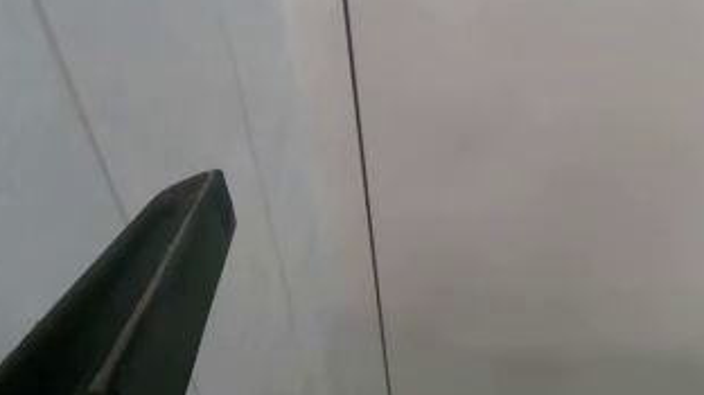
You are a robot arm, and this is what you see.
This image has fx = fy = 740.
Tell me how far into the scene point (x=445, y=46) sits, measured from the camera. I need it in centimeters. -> 46.4 cm.
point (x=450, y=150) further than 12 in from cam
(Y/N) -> Y.
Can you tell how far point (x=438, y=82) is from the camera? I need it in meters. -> 0.482 m.
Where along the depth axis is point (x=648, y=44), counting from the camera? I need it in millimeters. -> 440 mm.
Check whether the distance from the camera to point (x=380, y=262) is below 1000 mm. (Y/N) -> Y.
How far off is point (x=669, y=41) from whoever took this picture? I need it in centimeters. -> 43.7 cm.
